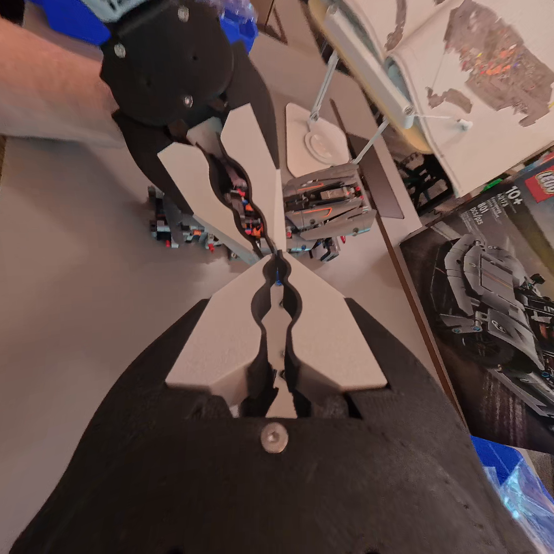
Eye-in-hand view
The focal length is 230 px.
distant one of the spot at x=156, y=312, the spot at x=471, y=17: The spot at x=471, y=17
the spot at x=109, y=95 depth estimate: 206 millimeters
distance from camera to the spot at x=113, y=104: 208 millimeters
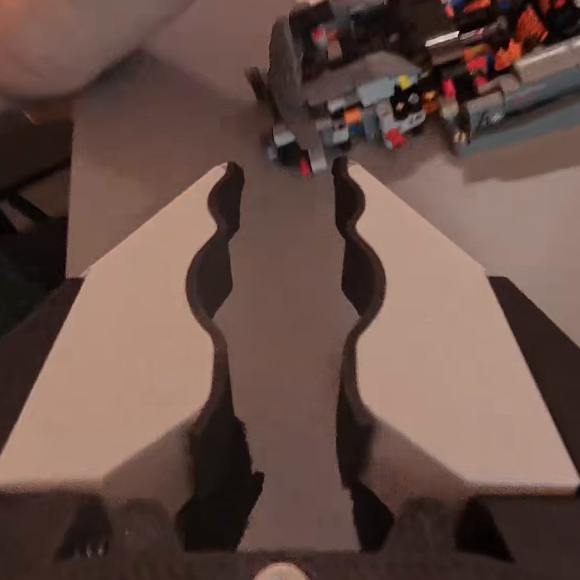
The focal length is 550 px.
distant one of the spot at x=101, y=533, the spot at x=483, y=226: The spot at x=483, y=226
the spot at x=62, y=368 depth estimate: 78 millimeters
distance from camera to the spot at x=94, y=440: 70 millimeters
